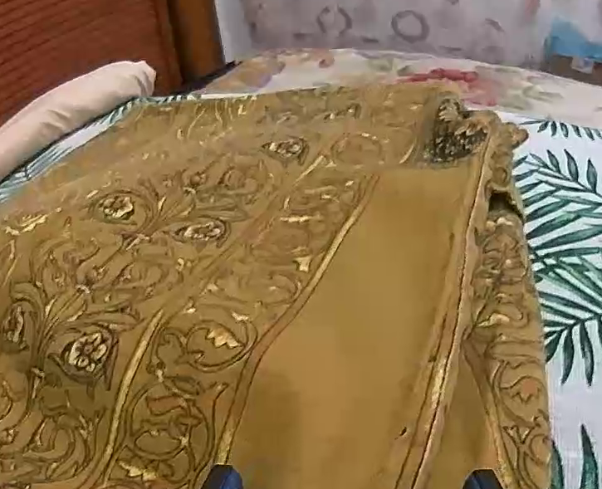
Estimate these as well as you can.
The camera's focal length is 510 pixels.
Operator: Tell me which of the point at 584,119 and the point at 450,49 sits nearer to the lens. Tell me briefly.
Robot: The point at 584,119 is closer to the camera.
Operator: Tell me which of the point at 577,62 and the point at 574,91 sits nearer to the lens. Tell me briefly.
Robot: The point at 574,91 is closer to the camera.
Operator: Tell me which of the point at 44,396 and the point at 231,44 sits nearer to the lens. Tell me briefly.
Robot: The point at 44,396 is closer to the camera.
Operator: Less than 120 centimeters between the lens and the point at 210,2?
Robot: Nope
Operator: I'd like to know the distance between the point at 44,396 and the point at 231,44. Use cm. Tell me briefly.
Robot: Approximately 242 centimeters.
